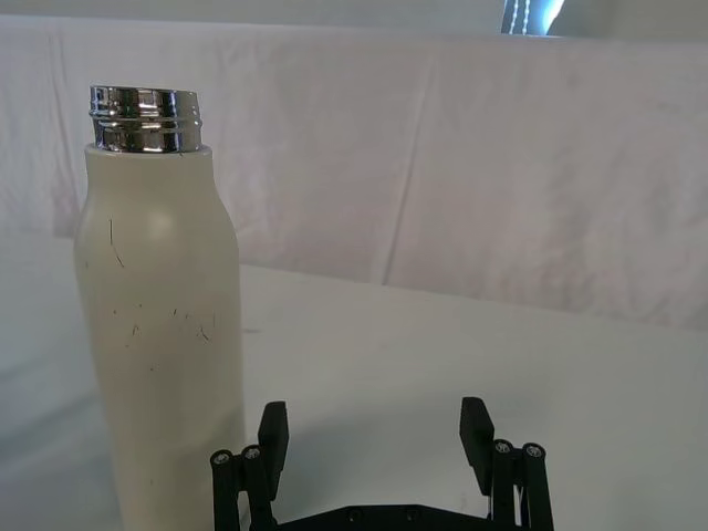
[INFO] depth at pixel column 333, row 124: 0.56m
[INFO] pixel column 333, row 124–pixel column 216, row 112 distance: 0.17m
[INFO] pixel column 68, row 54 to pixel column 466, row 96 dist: 0.57m
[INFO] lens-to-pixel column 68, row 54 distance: 0.62m
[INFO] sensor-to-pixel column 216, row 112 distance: 0.60m
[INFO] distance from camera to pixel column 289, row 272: 0.60m
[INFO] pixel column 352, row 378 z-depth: 0.38m
